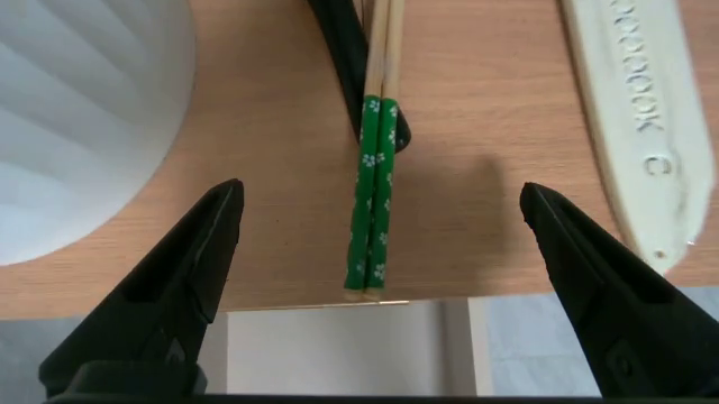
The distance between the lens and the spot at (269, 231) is 16.4 cm.
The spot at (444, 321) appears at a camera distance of 53.3 cm.
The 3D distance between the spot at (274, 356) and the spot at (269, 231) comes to 42.7 cm.
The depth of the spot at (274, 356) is 52.6 cm.
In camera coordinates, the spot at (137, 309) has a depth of 7.3 cm.
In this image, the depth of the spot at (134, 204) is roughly 16.4 cm.
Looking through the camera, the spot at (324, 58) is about 18.1 cm away.
